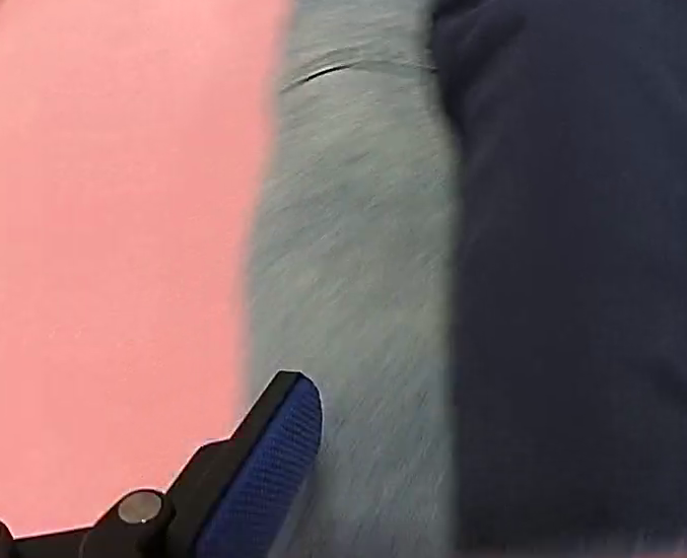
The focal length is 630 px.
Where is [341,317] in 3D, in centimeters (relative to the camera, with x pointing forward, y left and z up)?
(17.9, 0.1, -1.1)

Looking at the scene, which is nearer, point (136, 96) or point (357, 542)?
point (357, 542)

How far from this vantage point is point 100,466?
32.2 centimetres

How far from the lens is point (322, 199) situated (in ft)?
0.648

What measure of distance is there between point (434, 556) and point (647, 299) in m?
0.090

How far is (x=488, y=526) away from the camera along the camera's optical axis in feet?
0.484

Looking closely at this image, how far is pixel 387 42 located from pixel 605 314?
13.6 centimetres

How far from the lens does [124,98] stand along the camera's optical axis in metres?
0.449

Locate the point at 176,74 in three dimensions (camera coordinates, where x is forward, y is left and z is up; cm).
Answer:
(44.8, 13.4, 14.8)

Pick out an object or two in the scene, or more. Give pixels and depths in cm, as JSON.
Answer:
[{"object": "pink bed", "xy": [101, 239], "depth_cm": 39.0}]

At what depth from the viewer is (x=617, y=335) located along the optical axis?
5.46 inches

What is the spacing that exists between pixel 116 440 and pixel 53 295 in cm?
11.1

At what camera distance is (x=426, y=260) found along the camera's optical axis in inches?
7.50

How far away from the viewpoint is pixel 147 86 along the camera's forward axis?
44.8 centimetres

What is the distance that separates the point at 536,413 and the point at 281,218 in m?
0.103

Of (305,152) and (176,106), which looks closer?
(305,152)

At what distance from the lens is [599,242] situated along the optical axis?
0.147 metres
